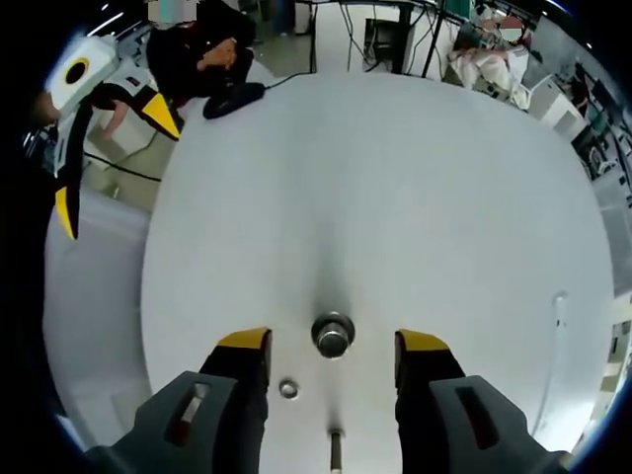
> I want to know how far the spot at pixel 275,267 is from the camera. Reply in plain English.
The distance between the lens and the spot at pixel 275,267 is 7.4 inches.
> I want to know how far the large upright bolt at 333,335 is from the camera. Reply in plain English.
The distance between the lens and the large upright bolt at 333,335 is 4.3 inches.
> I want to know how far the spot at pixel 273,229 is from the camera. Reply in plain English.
The distance between the lens and the spot at pixel 273,229 is 7.9 inches.
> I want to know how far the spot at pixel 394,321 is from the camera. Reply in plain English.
The distance between the lens and the spot at pixel 394,321 is 6.6 inches.
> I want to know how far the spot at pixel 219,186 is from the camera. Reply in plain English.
The distance between the lens and the spot at pixel 219,186 is 8.7 inches.
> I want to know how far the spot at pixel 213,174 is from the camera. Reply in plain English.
The distance between the lens and the spot at pixel 213,174 is 9.0 inches.
